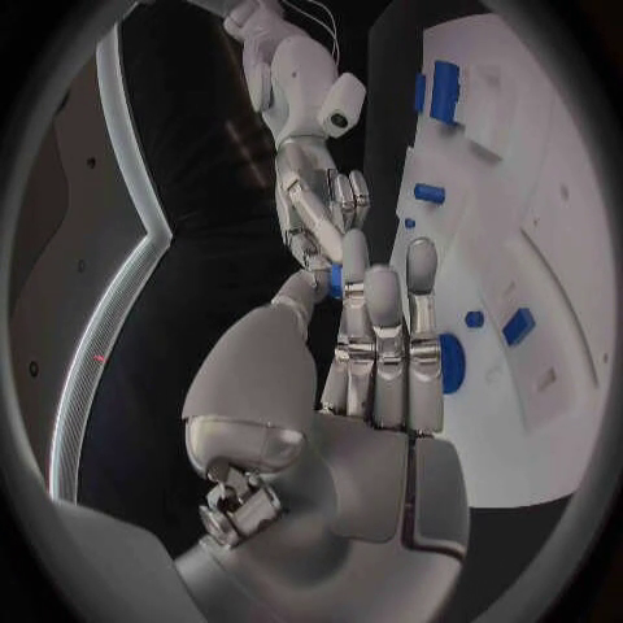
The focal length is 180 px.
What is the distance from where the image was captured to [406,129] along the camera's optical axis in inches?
9.16

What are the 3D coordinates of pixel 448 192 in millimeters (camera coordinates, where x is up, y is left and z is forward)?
(109, -153, 148)

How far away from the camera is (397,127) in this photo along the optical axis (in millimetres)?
264

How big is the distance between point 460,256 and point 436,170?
0.096 meters

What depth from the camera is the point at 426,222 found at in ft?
0.675

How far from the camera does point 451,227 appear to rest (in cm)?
15.8

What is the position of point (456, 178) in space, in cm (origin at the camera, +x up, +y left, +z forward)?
(12.1, -16.0, 13.7)

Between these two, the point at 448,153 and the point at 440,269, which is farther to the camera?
the point at 440,269

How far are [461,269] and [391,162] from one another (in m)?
0.308

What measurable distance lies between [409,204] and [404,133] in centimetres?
13.6

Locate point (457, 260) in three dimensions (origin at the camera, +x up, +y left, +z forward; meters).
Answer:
(0.048, -0.166, 0.160)

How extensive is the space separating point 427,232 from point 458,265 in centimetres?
7.0

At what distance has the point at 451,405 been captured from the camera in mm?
169

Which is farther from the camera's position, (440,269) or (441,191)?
(440,269)

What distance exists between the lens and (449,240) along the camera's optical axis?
0.168 metres

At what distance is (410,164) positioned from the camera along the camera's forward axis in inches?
8.64

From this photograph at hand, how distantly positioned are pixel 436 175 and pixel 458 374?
0.194 m

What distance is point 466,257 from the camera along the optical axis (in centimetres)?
14.4

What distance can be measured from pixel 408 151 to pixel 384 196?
21.9 centimetres

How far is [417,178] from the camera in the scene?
0.207 m
